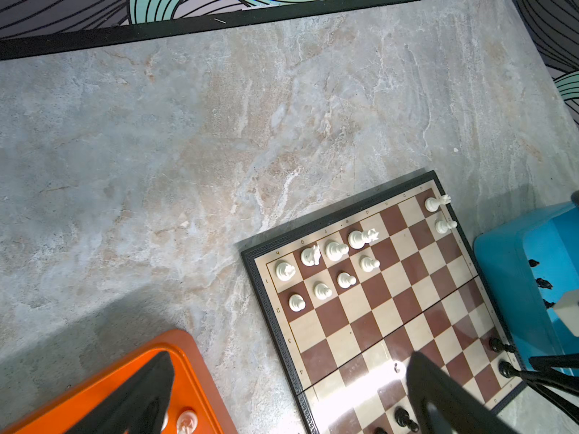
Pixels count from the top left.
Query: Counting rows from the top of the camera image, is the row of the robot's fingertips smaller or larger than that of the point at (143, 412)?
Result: The row number is smaller for the robot's fingertips.
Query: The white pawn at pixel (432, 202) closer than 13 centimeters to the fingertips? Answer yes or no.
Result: no
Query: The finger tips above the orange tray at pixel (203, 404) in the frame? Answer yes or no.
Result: Yes.
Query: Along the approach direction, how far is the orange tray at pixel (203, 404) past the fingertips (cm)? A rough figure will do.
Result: Around 5 centimeters forward.
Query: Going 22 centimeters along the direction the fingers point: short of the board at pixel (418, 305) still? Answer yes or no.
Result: no
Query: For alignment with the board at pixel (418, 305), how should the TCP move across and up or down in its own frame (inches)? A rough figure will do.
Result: Shift 6 inches right and 5 inches down.
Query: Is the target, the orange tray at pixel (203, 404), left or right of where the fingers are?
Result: Left, I think.
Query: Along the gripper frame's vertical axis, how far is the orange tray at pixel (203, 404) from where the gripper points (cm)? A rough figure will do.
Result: Shift 11 centimeters down.
